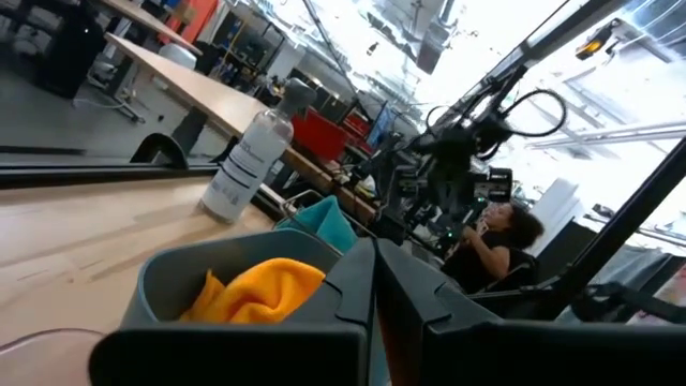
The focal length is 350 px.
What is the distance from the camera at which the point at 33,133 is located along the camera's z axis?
2.083 meters

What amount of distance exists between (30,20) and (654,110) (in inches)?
230.33

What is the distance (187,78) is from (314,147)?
788 millimetres

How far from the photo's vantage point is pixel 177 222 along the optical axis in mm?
503

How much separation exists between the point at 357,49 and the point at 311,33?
2.436 feet

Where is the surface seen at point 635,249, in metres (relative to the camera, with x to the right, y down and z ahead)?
(2.520, 0.464, 2.984)

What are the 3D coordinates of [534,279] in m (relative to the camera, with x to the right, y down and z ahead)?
(1.211, 0.534, 2.209)

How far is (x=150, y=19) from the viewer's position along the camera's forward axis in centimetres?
289.6

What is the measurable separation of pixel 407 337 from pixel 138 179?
1.884 feet

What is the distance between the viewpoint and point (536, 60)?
2.688 meters

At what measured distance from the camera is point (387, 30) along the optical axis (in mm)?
5204

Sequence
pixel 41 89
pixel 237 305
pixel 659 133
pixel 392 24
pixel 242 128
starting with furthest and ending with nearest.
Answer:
1. pixel 392 24
2. pixel 659 133
3. pixel 41 89
4. pixel 242 128
5. pixel 237 305

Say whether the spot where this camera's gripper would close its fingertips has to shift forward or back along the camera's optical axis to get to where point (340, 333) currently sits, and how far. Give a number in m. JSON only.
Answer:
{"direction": "back", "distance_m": 0.074}

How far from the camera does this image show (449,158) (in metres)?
0.576

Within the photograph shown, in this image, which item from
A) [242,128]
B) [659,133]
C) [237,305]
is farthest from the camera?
[659,133]

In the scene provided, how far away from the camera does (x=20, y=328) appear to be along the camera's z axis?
25.0 cm

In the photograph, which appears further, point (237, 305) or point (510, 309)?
point (510, 309)

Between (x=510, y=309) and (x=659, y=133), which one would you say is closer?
(x=510, y=309)

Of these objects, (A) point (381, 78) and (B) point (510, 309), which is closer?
(B) point (510, 309)

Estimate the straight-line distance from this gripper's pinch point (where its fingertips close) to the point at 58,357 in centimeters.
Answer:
27.7

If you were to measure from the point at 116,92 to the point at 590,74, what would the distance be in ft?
16.244

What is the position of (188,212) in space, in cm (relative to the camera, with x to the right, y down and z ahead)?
(-24.9, 2.7, 54.8)

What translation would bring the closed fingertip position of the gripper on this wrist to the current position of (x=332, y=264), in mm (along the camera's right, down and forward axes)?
(-26, 65, 316)

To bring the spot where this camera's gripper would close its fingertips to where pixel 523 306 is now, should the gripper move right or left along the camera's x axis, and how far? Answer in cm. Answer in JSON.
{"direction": "right", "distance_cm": 35.4}

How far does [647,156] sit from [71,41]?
18.385 ft

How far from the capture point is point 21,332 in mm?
248

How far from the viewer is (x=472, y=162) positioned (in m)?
0.581
